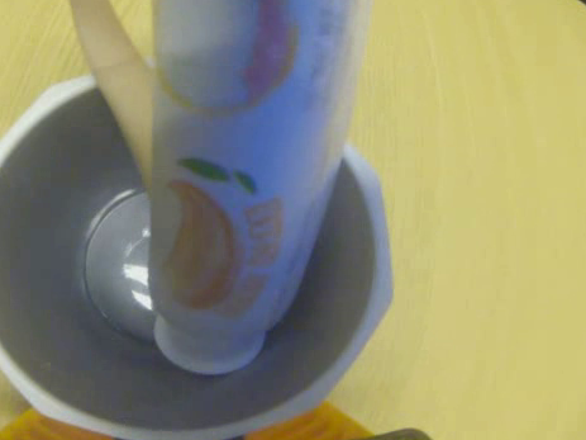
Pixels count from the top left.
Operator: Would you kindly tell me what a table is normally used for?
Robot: A table is normally used as a flat surface for placing things on, such as for eating or working.
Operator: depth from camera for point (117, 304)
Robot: 11.8 centimetres
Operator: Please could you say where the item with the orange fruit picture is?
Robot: Partly inside the grey container.
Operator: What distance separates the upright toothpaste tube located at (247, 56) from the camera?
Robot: 4.1 centimetres
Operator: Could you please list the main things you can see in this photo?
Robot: There is a whitish tube with a fruit picture, a grey container with a pale rim, a light tan stick-like object, something orange at the bottom edge, and a yellowish table.
